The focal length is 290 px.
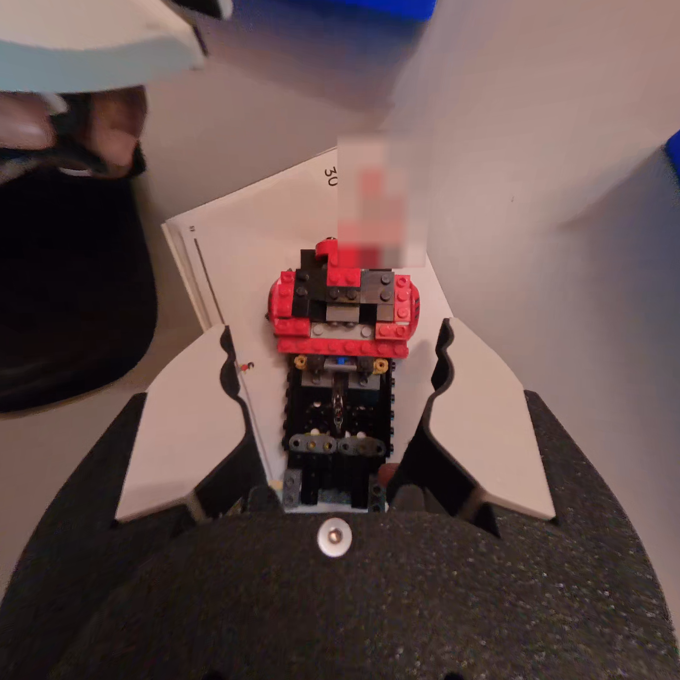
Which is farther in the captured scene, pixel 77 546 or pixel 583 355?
pixel 583 355

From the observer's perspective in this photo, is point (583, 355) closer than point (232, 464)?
No

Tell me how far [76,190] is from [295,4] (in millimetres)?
171

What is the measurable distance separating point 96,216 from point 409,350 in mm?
185

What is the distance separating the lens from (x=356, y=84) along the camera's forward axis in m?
0.170

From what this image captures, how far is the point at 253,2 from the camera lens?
0.579 feet

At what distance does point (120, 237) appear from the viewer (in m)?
0.156

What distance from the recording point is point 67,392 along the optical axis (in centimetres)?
15.5

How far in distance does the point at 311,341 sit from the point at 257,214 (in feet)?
0.276

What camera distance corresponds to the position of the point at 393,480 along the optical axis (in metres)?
0.132

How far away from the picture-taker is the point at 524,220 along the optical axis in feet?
0.525

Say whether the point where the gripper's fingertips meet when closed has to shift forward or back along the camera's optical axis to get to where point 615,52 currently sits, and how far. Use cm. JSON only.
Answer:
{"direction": "forward", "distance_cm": 2.1}

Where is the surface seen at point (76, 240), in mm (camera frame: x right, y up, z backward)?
(-140, 53, -152)

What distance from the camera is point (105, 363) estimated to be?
150 mm

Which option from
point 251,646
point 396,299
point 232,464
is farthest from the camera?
point 396,299

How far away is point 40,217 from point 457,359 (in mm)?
219

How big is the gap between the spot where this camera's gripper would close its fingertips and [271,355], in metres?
0.044

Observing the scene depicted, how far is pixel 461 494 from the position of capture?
0.063 metres

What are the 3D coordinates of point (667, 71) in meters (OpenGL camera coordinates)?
(0.186, 0.153, -0.162)

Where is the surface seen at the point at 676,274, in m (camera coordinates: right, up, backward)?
(0.182, 0.035, -0.154)

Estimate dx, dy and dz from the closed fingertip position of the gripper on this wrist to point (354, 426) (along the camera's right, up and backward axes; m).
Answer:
(0.008, -0.055, -0.003)

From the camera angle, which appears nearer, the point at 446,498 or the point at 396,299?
the point at 446,498

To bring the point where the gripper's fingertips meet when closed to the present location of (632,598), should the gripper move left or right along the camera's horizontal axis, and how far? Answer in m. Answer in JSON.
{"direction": "right", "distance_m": 0.048}

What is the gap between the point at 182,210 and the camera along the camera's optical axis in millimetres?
168

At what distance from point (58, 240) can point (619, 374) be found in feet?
1.006

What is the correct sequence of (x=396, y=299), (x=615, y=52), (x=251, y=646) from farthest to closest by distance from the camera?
(x=615, y=52), (x=396, y=299), (x=251, y=646)
